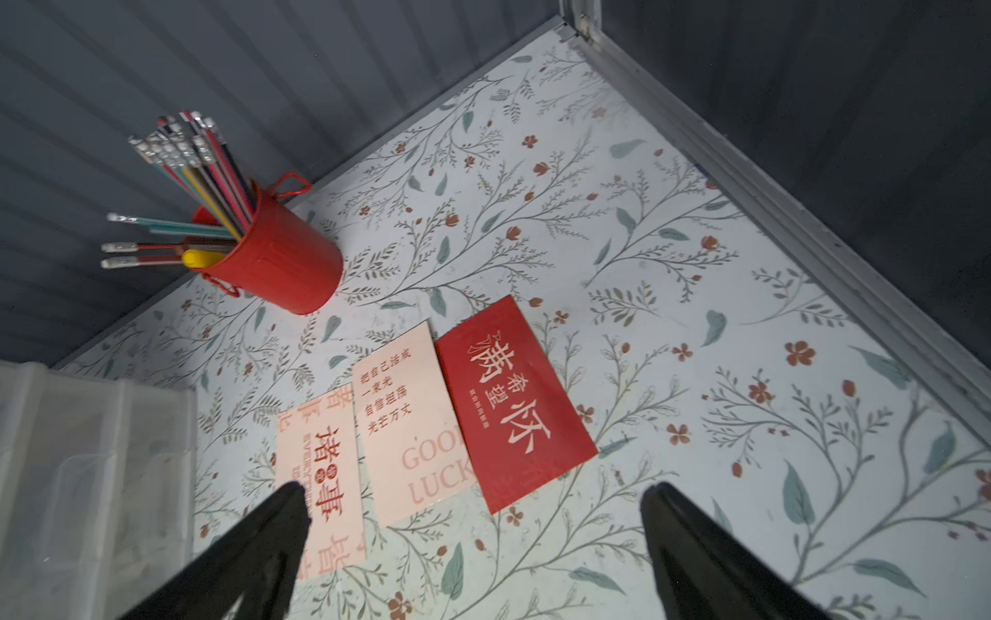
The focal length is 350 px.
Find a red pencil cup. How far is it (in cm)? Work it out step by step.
Position in the image: (284, 263)
Endpoints: (250, 226), (335, 290)
Size in the image = sqrt((335 - 250)^2 + (290 - 226)^2) = 106 px
Real size ≈ 10.6 cm
Distance from the camera = focal length * real size / size in the image = 350 * 10.6 / 106 = 35.0 cm
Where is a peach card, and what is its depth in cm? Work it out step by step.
Position in the image: (418, 461)
Endpoints: (379, 348), (428, 506)
Size in the image = sqrt((428 - 379)^2 + (506 - 348)^2) = 165 px
Real size ≈ 14.2 cm
Distance from the camera = focal length * real size / size in the image = 350 * 14.2 / 165 = 30.1 cm
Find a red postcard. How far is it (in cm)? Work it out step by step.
Position in the image: (528, 440)
Endpoints: (458, 325), (545, 483)
Size in the image = sqrt((545 - 458)^2 + (483 - 325)^2) = 180 px
Real size ≈ 14.4 cm
Distance from the camera = focal length * real size / size in the image = 350 * 14.4 / 180 = 28.0 cm
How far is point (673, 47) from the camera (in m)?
0.344
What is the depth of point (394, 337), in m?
0.353
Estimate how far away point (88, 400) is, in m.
0.334
